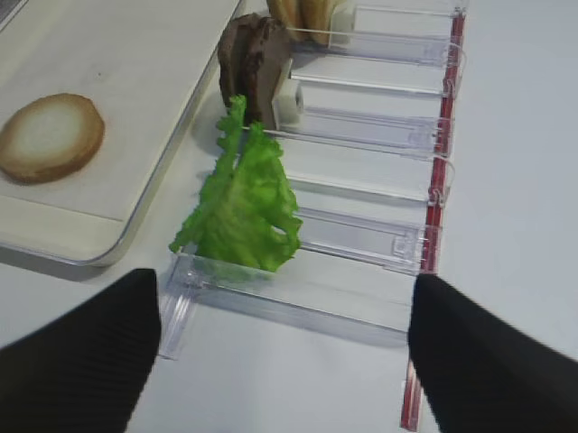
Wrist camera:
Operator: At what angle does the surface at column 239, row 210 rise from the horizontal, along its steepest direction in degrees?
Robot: 55
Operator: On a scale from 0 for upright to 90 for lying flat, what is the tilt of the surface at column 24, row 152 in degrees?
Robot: 89
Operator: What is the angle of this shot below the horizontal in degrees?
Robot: 60
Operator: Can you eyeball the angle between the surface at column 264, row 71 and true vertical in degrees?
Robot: 6
